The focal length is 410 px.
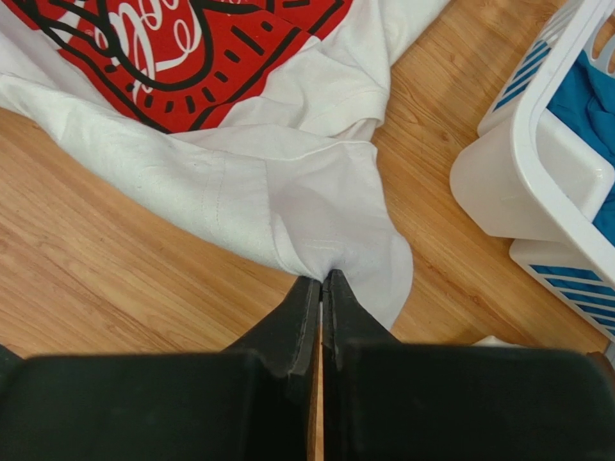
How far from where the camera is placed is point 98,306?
1.088 feet

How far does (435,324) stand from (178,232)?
0.24 meters

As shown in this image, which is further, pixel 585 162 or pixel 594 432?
pixel 585 162

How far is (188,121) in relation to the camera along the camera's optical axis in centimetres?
34.6

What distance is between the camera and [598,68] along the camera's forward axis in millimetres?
428

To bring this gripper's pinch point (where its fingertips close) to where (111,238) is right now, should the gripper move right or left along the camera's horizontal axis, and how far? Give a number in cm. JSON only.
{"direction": "left", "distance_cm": 16.3}

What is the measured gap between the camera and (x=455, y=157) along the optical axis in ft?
1.31

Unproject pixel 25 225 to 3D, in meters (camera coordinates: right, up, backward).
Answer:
(-0.221, 0.004, -0.328)

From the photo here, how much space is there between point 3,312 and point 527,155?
0.39m

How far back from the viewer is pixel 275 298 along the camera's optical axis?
35.7cm

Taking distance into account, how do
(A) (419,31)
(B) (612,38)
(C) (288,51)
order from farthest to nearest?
(B) (612,38) > (A) (419,31) > (C) (288,51)

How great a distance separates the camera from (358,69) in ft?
1.17

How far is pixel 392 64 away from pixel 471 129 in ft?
0.33

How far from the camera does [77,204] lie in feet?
1.10

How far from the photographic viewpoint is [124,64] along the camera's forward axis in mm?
342

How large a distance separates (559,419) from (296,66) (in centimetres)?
36.6

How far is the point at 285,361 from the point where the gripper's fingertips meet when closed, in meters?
0.08

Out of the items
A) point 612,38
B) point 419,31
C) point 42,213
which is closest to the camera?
point 42,213

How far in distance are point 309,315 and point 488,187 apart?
0.26 m

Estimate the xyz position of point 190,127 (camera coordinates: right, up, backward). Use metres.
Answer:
(-0.097, 0.086, -0.346)

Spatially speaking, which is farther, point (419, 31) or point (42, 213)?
point (419, 31)

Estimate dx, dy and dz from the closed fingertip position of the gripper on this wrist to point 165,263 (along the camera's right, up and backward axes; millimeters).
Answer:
(-121, -11, -194)

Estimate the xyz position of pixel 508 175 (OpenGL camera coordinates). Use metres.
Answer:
(0.138, 0.038, -0.278)

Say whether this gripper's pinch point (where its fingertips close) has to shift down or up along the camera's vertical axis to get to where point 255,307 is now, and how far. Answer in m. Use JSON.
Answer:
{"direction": "down", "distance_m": 0.049}

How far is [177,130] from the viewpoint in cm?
34.4

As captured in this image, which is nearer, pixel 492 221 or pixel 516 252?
pixel 492 221

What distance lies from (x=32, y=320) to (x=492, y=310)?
39.6cm
